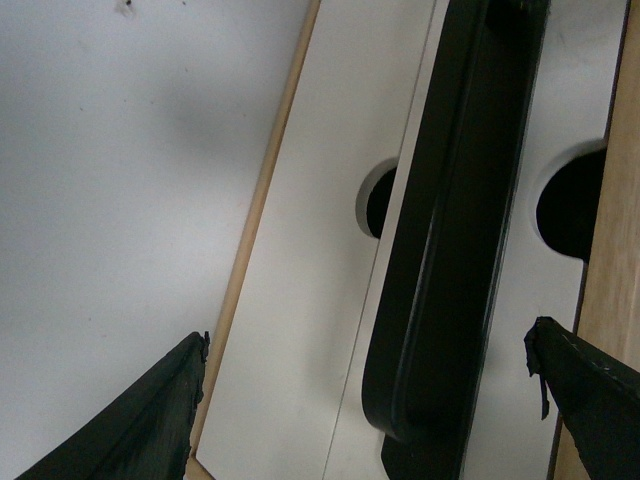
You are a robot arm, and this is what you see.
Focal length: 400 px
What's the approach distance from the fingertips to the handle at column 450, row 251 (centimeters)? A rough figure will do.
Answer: 3 cm
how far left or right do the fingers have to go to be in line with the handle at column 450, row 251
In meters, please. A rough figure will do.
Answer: 0.03 m right
